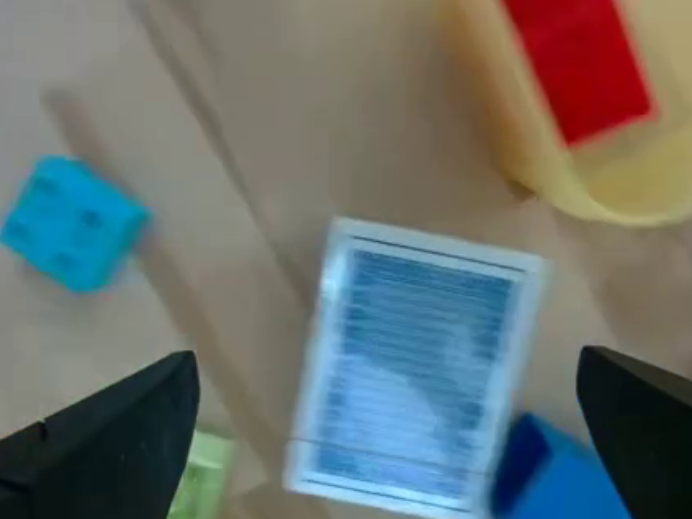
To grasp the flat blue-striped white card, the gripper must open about 0.066 m.
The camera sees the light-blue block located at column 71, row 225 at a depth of 0.164 m.
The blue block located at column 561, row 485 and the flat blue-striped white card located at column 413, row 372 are 0.056 m apart.
